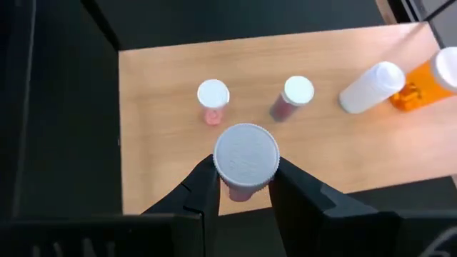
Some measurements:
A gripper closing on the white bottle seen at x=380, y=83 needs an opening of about 0.031 m.
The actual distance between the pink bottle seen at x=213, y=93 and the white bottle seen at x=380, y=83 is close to 0.153 m.
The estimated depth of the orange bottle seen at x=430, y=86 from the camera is 0.221 m.
